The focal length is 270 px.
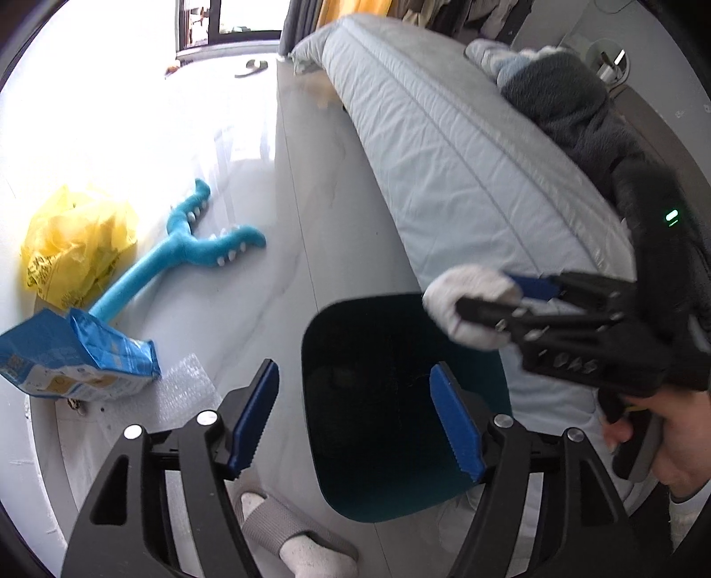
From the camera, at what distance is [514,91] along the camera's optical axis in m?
0.283

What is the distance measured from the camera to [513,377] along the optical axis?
10.06 inches

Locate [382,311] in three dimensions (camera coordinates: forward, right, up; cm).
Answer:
(28.1, 3.0, -1.8)

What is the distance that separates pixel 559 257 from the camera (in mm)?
208

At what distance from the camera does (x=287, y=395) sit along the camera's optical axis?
0.473 meters

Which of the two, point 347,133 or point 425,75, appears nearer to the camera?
point 425,75

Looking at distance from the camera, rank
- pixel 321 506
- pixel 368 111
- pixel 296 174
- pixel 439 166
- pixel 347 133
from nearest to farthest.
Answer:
pixel 439 166 → pixel 321 506 → pixel 368 111 → pixel 296 174 → pixel 347 133

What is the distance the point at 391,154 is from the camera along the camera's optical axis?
424 mm

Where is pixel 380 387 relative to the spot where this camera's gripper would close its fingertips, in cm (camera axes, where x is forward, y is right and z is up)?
(36.2, 5.1, -14.0)

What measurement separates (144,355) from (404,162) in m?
0.560

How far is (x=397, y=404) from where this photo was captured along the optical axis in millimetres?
488

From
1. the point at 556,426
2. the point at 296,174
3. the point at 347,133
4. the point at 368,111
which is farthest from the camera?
the point at 347,133

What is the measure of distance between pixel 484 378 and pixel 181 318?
545mm

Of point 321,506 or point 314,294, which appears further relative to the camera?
point 314,294

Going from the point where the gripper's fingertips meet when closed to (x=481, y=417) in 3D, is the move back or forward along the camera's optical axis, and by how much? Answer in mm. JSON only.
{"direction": "back", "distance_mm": 55}

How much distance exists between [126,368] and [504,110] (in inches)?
26.43

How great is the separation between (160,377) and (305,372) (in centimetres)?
39.5

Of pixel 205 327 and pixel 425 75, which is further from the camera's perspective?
pixel 205 327

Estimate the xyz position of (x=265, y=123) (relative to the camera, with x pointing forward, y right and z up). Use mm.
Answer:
(801, -314, 609)

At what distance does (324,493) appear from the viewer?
18.5 cm

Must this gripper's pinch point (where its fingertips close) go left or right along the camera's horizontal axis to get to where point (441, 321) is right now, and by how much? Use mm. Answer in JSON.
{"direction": "right", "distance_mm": 62}

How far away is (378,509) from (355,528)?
306 millimetres

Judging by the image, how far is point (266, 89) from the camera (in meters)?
0.926

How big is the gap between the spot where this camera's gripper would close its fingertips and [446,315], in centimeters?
8.4

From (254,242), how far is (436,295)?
49.1cm

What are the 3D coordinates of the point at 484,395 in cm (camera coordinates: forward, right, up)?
(30.0, 16.5, -12.7)

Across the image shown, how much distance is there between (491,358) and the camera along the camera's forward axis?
290 millimetres
